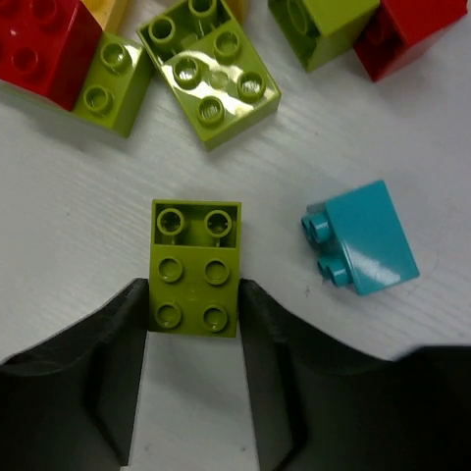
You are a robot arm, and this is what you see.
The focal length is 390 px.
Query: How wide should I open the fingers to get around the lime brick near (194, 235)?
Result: 31 mm or so.
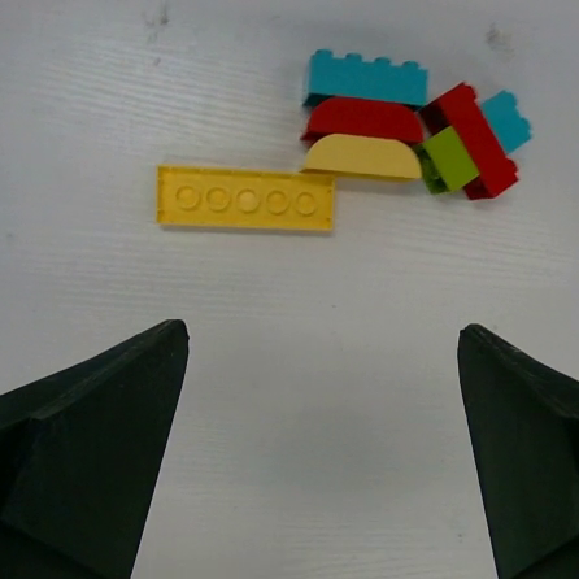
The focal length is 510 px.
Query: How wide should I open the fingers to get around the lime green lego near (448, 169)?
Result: 30 mm or so.
